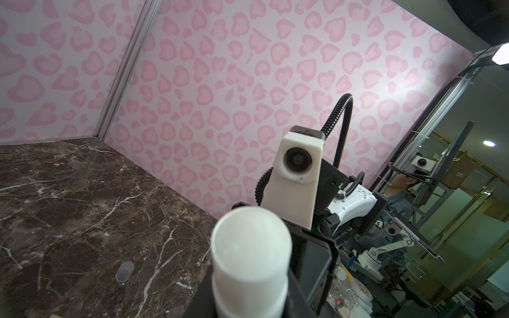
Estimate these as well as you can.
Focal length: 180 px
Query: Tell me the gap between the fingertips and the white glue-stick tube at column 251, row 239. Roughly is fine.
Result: 5 cm
